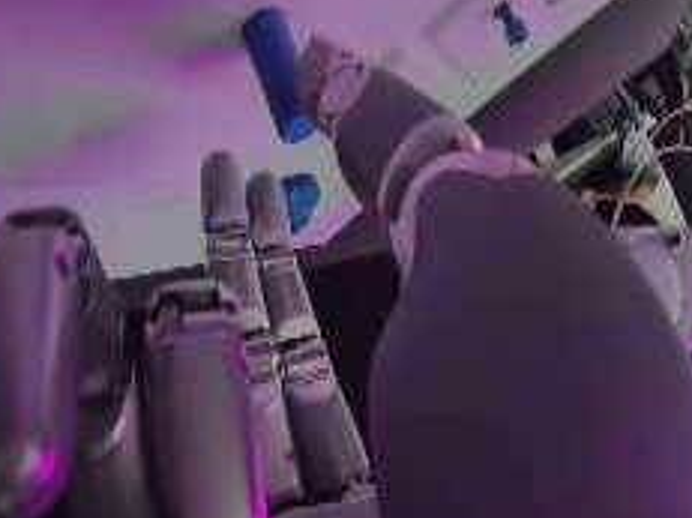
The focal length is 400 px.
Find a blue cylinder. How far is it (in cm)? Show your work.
Pixel: (268, 37)
Edges: (259, 14), (301, 139)
Span in pixels = sqrt((301 - 259)^2 + (139 - 14)^2) = 132 px
Actual span ≈ 4.1 cm
Distance from the camera = focal length * actual span / span in pixels = 400 * 4.1 / 132 = 12.4 cm
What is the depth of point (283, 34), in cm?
12.7
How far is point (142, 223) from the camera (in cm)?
20.0
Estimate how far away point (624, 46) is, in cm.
42.9
